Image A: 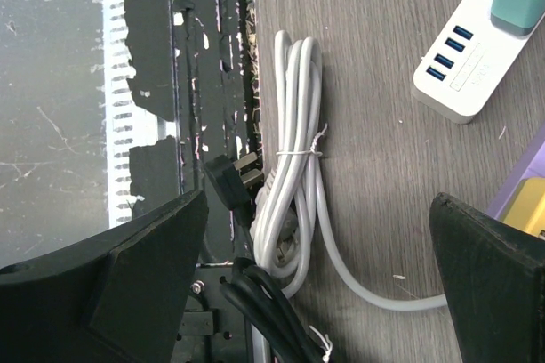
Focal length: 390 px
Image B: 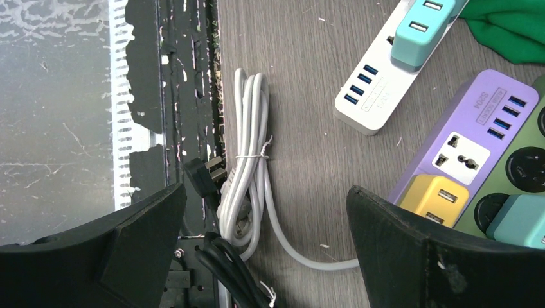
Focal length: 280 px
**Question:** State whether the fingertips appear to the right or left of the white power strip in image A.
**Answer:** Left.

